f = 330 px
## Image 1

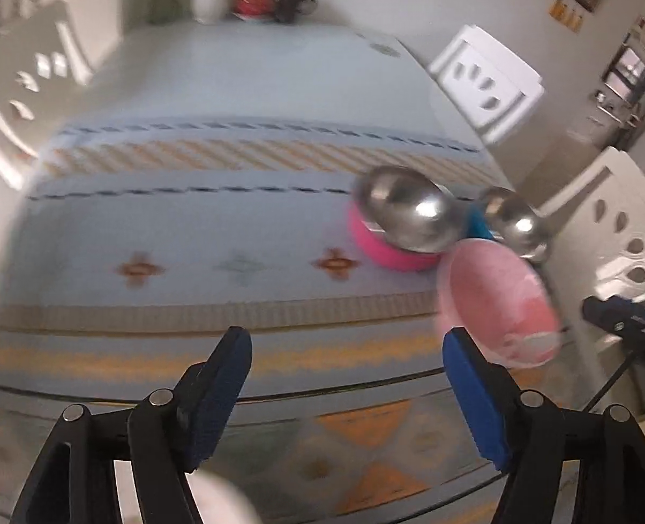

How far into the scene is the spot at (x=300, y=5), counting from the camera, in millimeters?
683 mm
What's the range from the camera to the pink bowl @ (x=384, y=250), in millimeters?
297 mm
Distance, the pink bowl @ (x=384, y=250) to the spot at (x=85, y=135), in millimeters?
433 mm
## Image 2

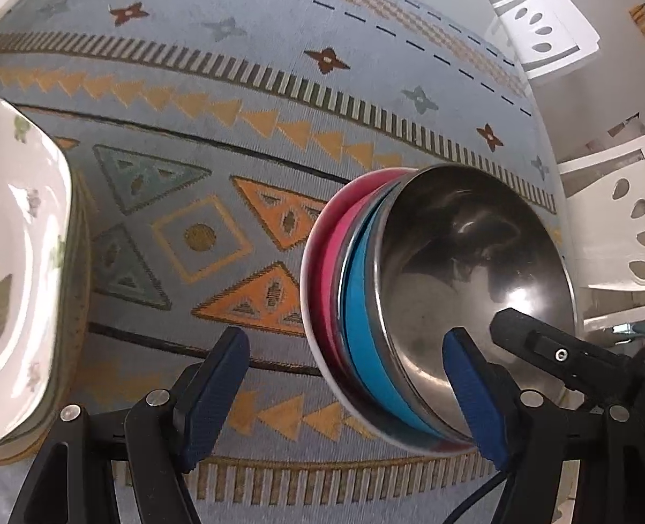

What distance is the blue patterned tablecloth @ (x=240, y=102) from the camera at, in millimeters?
215 mm
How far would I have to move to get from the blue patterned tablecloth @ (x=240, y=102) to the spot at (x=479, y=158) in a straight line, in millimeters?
237 mm
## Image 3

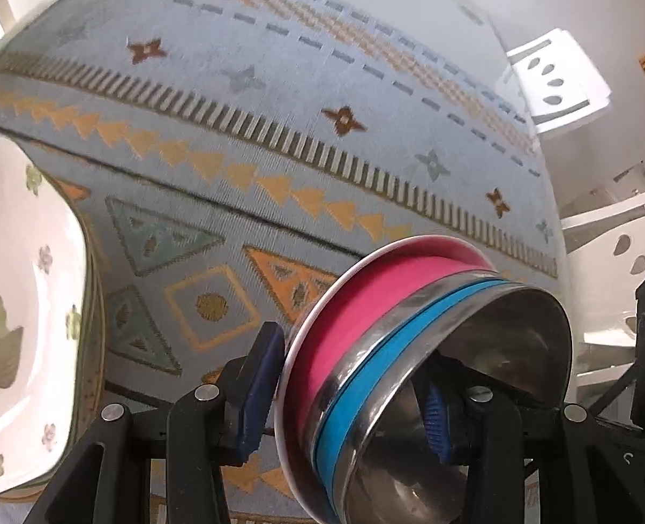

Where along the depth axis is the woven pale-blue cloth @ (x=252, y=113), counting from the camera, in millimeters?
242 mm
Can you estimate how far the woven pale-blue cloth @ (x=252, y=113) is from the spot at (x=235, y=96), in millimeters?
24 mm
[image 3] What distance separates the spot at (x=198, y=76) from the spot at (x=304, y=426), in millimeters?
269 mm
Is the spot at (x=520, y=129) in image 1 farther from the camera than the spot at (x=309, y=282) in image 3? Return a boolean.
true
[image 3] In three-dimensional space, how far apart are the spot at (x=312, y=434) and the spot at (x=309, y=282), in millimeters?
135 mm
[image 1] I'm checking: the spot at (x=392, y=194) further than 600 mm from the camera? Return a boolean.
false
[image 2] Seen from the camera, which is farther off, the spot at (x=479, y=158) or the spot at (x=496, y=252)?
the spot at (x=479, y=158)
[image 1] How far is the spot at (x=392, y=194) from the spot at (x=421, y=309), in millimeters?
126 mm
